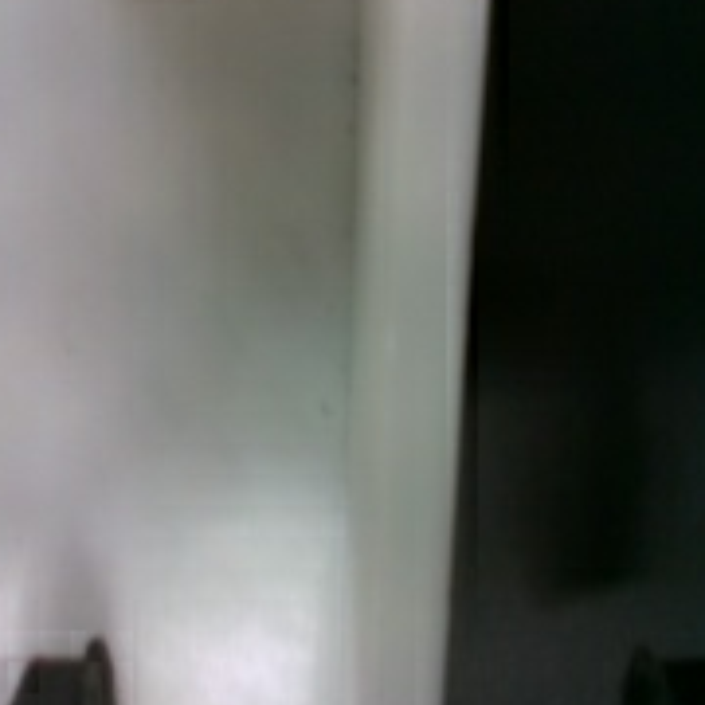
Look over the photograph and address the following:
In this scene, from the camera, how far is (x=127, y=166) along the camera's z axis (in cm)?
7.4

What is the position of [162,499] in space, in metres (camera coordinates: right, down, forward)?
(-0.026, 0.011, 0.082)

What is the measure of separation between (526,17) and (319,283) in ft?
0.104

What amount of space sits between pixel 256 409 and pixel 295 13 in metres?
0.029

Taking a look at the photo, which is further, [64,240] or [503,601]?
[503,601]

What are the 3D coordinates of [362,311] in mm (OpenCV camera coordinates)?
(1, -3, 80)

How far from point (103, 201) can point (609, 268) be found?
0.218 feet

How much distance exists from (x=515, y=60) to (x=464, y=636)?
47 millimetres

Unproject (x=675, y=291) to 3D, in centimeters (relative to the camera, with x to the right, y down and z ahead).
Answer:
(4.5, -0.5, 8.9)

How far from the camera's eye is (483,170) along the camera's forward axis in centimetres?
8.0

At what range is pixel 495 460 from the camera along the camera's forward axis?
90 mm

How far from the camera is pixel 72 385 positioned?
0.254 ft

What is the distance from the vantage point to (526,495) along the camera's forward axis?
9.2cm

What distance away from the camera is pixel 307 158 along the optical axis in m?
0.077

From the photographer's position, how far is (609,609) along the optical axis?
9.7 cm

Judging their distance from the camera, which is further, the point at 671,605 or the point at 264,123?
the point at 671,605

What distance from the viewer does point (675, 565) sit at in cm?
9.7

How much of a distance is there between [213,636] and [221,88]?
0.043 metres

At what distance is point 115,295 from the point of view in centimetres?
7.6

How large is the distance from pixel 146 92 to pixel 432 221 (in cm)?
3.5
